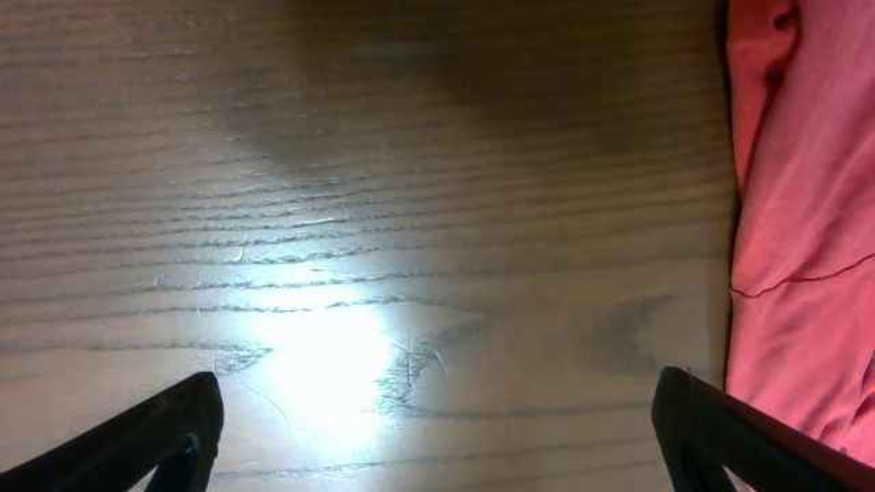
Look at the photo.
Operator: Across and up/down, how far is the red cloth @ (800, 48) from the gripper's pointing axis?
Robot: 11.2 cm to the right; 7.0 cm up
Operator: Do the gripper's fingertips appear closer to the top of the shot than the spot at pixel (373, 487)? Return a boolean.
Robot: True
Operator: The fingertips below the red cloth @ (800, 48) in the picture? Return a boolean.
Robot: True
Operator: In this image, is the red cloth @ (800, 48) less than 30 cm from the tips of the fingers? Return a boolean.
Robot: True
